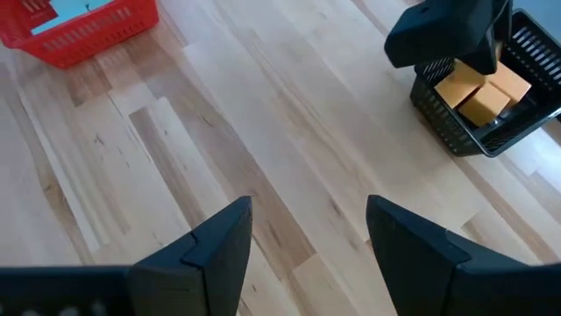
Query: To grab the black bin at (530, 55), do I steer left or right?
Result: right
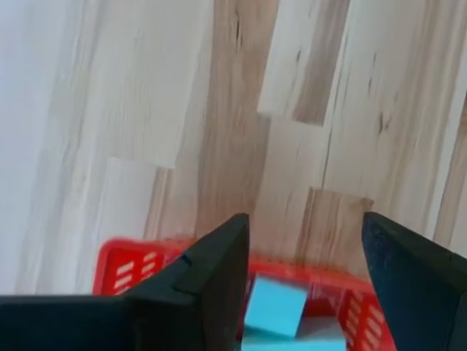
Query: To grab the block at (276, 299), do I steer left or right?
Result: left
